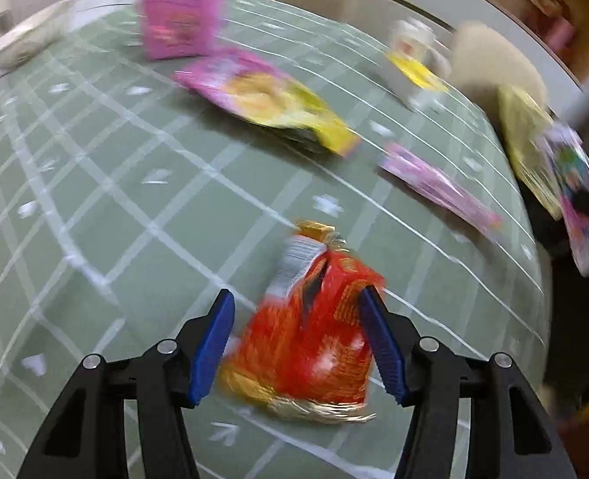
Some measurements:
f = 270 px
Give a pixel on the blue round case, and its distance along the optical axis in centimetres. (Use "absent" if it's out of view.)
absent
